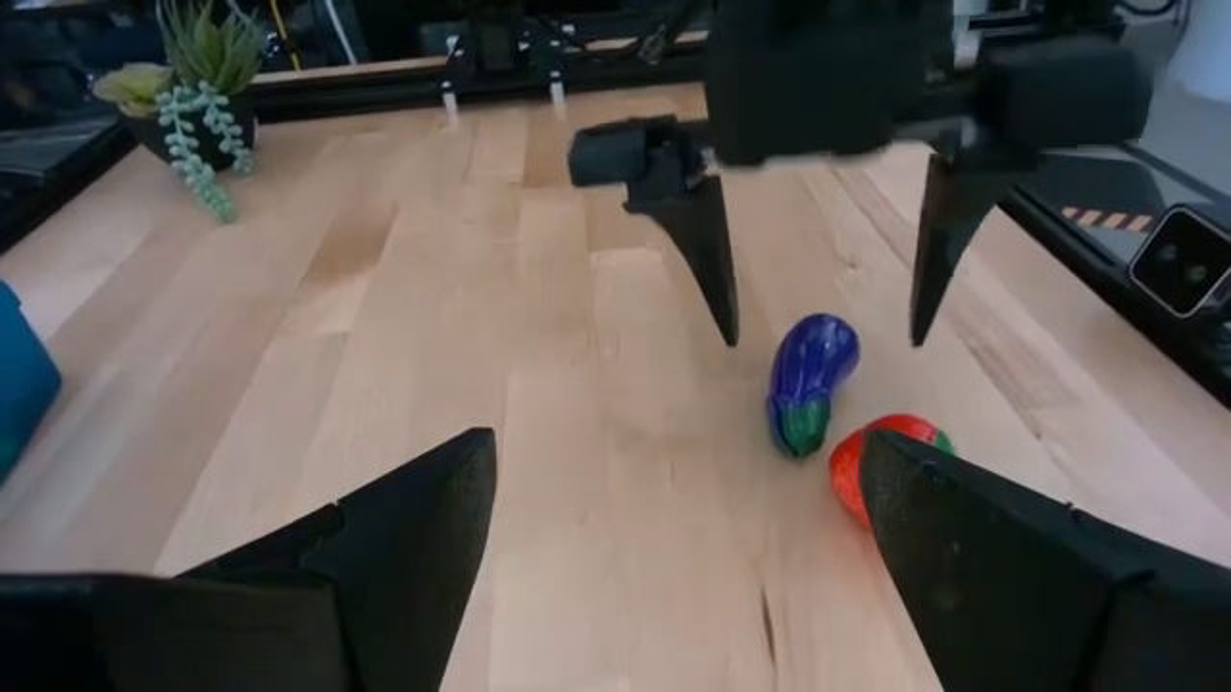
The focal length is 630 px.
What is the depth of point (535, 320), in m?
0.357
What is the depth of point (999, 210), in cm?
41.9
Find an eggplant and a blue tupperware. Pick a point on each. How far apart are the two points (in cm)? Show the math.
Eggplant: pixel (818, 348), depth ≈ 28.1 cm
Blue tupperware: pixel (27, 368), depth ≈ 31.6 cm
Offset in the image plane ≈ 39.3 cm
Depth offset = 31.6 - 28.1 = 3.5 cm
Straight-line distance = sqrt(offset in the image plane^2 + depth offset^2) = sqrt(39.3^2 + 3.5^2) = 39.5 cm
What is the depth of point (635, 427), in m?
0.291
